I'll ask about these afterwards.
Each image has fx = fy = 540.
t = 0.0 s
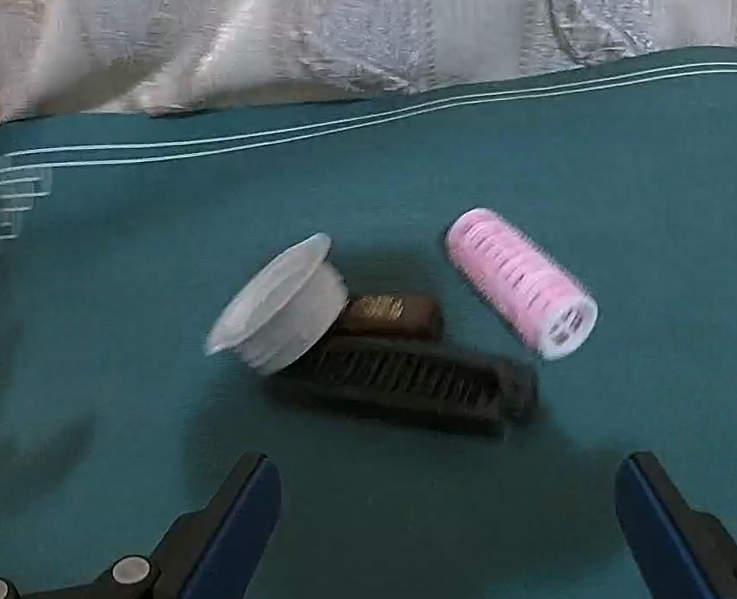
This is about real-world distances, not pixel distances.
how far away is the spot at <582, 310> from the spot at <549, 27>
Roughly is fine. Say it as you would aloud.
Nine inches.

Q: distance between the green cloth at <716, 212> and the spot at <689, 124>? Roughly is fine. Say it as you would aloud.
Three inches.

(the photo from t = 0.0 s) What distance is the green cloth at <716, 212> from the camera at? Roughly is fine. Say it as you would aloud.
Eight inches.

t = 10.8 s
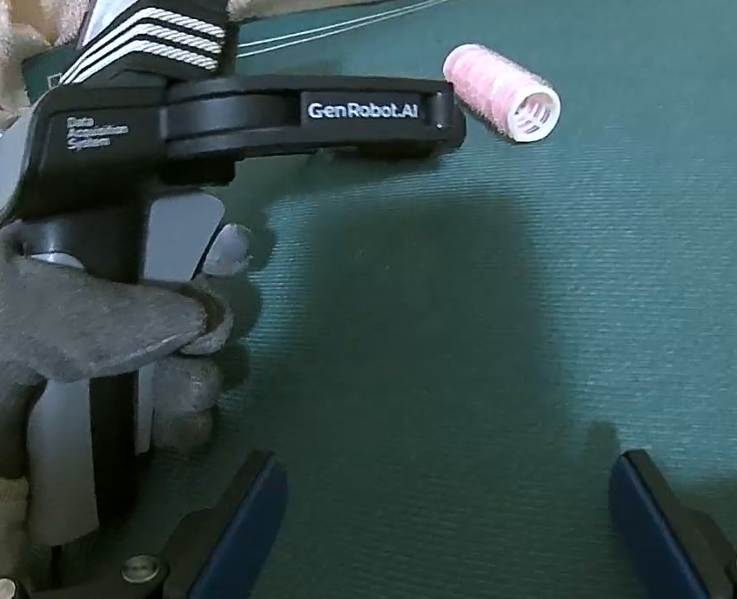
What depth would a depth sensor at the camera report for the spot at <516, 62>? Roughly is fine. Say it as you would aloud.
Ten inches.

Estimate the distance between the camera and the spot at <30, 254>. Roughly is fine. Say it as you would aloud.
Five inches.

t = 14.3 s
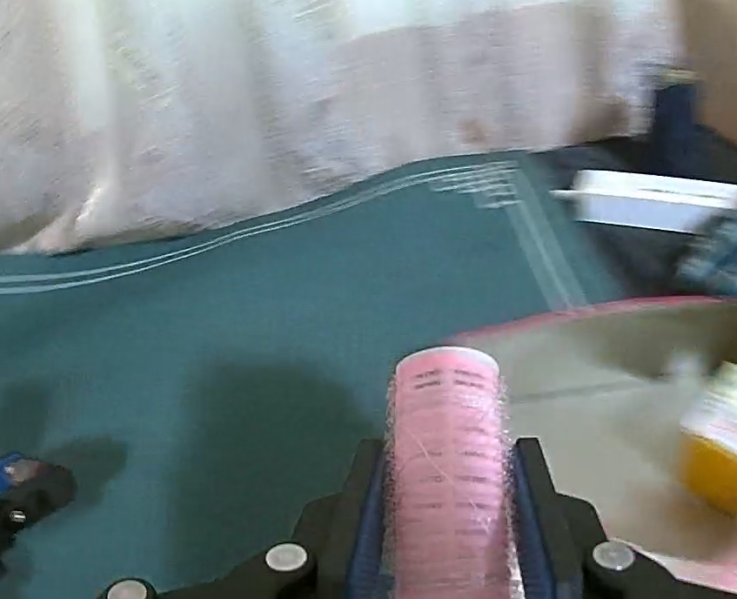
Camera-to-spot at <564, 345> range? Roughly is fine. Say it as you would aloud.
Ten inches.

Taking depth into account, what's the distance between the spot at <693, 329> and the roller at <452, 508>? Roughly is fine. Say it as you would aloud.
Nine inches.

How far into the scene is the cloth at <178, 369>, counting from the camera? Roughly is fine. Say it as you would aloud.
Sixteen inches.

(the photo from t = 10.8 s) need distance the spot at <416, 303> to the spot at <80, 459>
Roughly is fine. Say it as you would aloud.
Five inches.

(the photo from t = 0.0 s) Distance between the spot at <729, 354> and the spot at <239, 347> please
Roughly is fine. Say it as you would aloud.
Seven inches.

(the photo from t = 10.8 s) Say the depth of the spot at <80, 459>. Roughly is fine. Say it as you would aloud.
Six inches.

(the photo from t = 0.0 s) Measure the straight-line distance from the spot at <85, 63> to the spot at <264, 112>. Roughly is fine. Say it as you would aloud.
Six inches.

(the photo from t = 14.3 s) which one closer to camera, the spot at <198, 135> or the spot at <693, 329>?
The spot at <693, 329>.

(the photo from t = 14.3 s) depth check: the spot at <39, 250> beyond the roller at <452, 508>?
Yep.

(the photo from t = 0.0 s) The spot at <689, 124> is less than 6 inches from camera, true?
Nope.

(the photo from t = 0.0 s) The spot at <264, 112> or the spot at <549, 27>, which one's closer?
The spot at <549, 27>.

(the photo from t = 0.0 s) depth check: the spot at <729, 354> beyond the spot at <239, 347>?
Nope.

